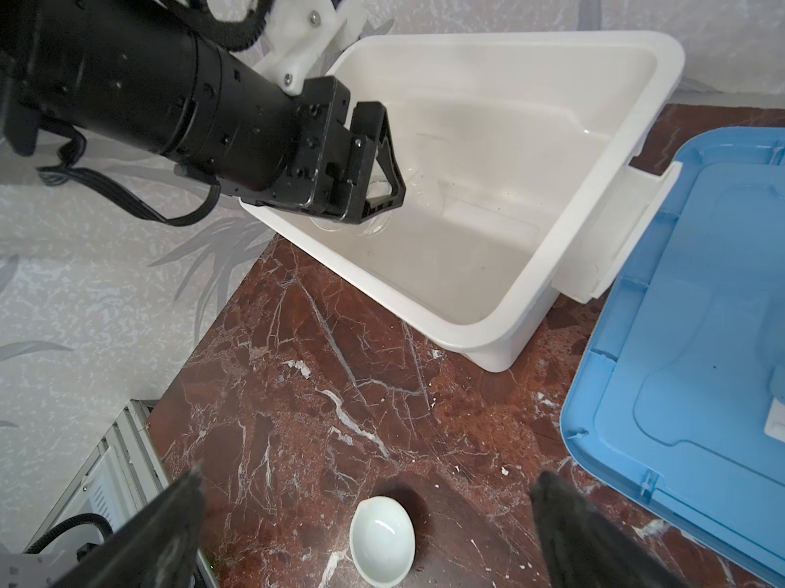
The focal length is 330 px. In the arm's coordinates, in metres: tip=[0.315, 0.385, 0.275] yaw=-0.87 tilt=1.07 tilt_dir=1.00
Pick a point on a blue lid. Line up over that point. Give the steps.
Blue lid: at (720, 331)
Spot straight below the gripper: (497, 497)
Offset right in the image ≈ 0.196 m
Offset up in the image ≈ 0.107 m
Image right, in the arm's axes = (cos(yaw), sin(yaw)) = (cos(-0.87), sin(-0.87)) = (0.645, -0.764)
Image up, in the arm's axes = (-sin(yaw), cos(yaw)) = (0.764, 0.645)
Move = offset right · image right + offset up · image up = 0.196 · (0.645, -0.764) + 0.107 · (0.764, 0.645) = (0.208, -0.081) m
Target = tip + move = (0.315, 0.385) + (0.208, -0.081) = (0.523, 0.304) m
Distance to move = √(0.208² + (-0.081)²) = 0.223 m
Lined up to begin with (within 0.02 m)? 0.223 ≥ 0.02, so no
